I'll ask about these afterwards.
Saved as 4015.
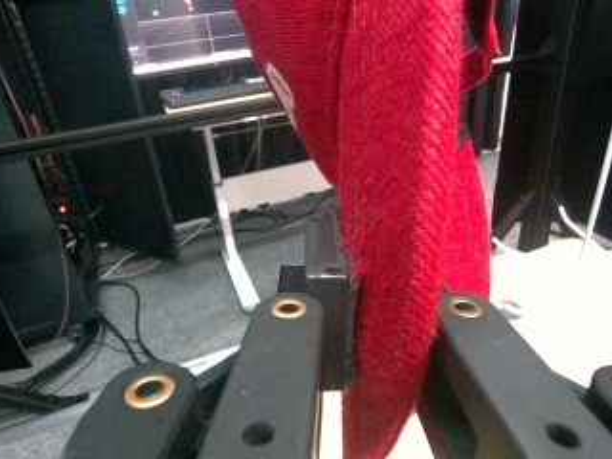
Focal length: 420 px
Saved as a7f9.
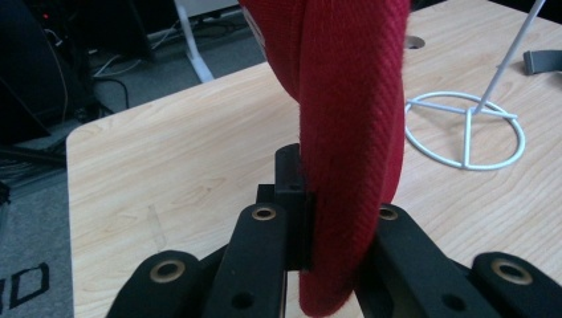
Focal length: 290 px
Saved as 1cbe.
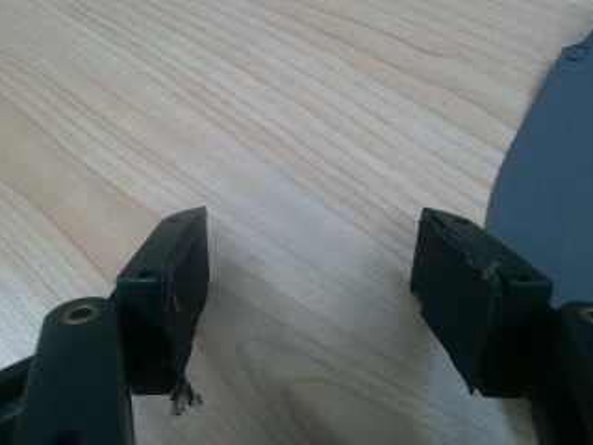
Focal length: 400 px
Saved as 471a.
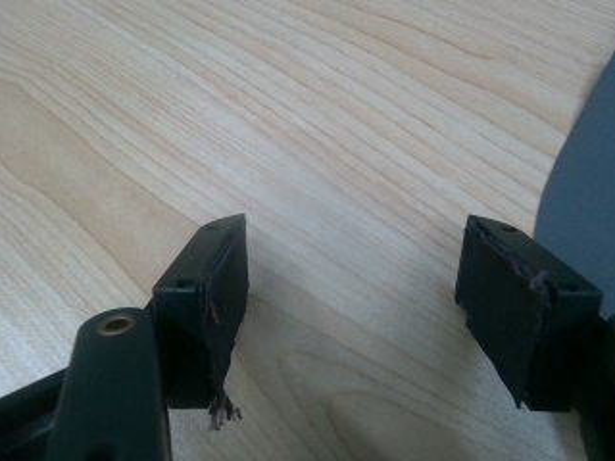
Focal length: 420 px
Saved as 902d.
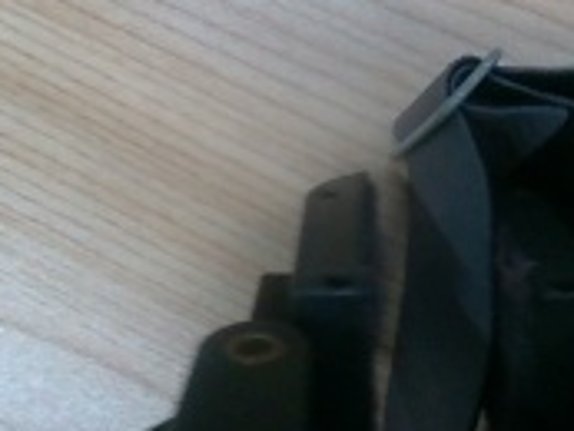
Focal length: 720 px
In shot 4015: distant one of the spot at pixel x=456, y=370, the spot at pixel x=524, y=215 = The spot at pixel x=524, y=215
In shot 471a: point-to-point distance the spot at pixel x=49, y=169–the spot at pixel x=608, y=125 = 18 centimetres
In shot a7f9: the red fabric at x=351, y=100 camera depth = 6 centimetres
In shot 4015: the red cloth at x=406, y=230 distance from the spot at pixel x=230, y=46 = 153 centimetres
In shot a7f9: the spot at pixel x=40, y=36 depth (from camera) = 110 centimetres
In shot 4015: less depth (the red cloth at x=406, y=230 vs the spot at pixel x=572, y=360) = The red cloth at x=406, y=230
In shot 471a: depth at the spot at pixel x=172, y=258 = 12 centimetres
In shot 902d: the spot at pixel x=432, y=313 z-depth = 9 centimetres
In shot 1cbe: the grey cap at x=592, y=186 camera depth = 12 centimetres
